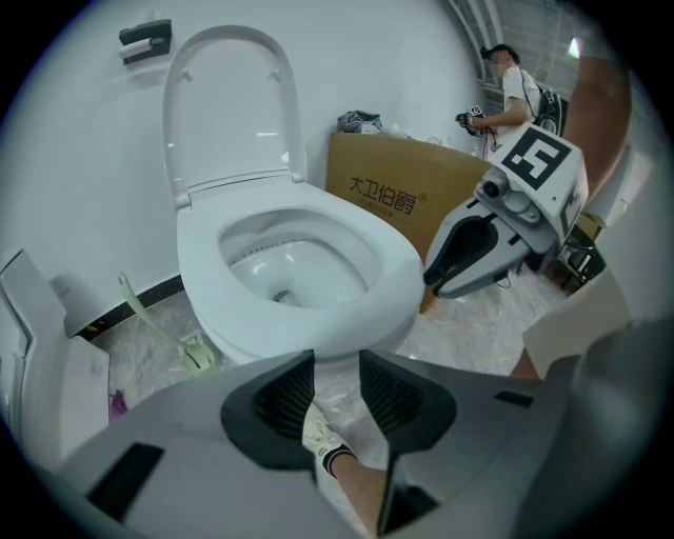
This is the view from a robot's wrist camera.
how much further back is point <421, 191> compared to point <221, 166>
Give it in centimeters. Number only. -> 17.8
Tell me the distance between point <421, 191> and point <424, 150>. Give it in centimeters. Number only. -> 14.8
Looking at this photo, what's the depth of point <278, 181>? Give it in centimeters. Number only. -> 43.5
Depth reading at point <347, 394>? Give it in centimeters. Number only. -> 45.2
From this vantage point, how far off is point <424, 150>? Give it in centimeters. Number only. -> 43.4
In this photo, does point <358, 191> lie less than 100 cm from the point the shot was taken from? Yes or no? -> Yes.
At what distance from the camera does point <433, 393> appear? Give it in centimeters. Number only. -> 4.5
